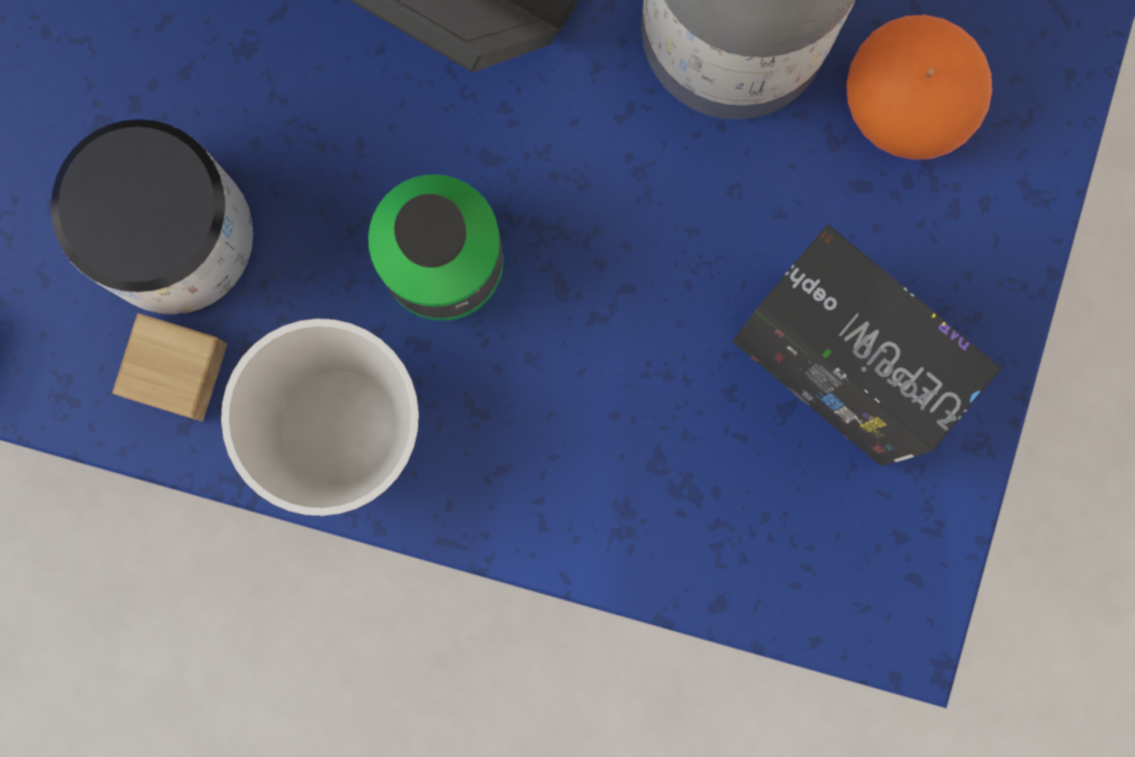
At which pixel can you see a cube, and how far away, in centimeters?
(169, 367), 121.2 centimeters

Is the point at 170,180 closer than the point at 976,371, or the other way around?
the point at 976,371

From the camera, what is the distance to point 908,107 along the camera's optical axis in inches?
47.24

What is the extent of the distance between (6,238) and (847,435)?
1.307ft

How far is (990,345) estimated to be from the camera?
4.101 feet

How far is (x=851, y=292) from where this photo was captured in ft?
3.51

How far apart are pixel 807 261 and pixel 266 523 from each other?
100.2 cm

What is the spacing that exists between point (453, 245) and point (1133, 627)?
101.5cm

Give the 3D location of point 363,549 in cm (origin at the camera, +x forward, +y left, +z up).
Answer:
(200.7, 15.2, -12.7)

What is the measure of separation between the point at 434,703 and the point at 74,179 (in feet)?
3.02

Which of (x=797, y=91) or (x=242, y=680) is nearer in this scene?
(x=797, y=91)

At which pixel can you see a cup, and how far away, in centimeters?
(319, 417), 124.4 centimeters

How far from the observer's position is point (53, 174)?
1.25m

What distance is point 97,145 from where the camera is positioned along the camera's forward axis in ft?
3.76

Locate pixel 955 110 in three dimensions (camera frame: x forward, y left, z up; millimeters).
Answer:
(1202, -172, 119)

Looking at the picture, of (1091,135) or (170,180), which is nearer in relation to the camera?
(170,180)

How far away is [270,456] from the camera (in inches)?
47.51

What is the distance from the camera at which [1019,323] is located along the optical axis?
4.103 ft

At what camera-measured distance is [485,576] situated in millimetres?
1244
